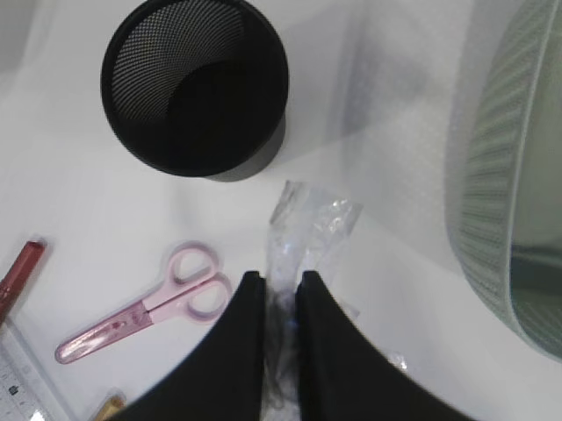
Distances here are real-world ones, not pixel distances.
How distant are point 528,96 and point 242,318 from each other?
17.2cm

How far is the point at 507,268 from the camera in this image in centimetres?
19.3

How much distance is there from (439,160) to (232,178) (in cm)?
13.9

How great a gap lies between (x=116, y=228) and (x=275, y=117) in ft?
0.536

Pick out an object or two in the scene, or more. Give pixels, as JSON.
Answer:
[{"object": "clear plastic sheet", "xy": [313, 219]}]

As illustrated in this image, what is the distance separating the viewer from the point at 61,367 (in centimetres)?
29.4

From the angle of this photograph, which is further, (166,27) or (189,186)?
(189,186)

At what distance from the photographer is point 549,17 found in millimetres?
197

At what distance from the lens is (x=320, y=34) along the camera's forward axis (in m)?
0.288

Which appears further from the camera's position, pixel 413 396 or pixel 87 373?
pixel 87 373

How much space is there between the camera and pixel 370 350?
0.079 meters

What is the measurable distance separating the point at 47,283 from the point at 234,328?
10.14 inches

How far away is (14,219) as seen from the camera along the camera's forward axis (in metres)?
0.295

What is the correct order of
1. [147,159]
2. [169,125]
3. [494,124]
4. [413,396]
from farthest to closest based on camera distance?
1. [169,125]
2. [494,124]
3. [147,159]
4. [413,396]

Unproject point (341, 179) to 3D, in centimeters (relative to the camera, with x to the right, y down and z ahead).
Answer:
(3.9, -1.0, 28.8)

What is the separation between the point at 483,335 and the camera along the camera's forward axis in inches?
11.21

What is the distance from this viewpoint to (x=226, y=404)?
63 mm

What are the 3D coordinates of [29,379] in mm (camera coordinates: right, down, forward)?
(-168, 124, 288)
